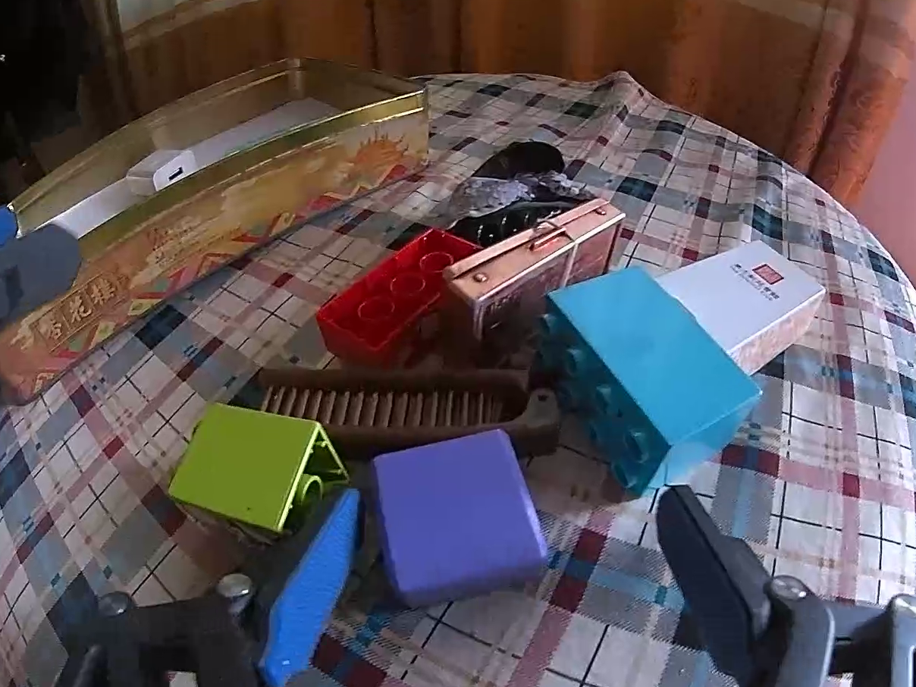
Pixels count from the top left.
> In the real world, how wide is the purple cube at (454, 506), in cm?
Approx. 3.8 cm
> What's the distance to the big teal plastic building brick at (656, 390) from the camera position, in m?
Approx. 0.120 m
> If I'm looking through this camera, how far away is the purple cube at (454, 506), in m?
Approx. 0.111 m
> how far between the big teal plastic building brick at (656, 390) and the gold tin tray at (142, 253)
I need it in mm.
Approx. 213 mm
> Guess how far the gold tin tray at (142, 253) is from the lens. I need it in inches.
Approx. 6.2 in
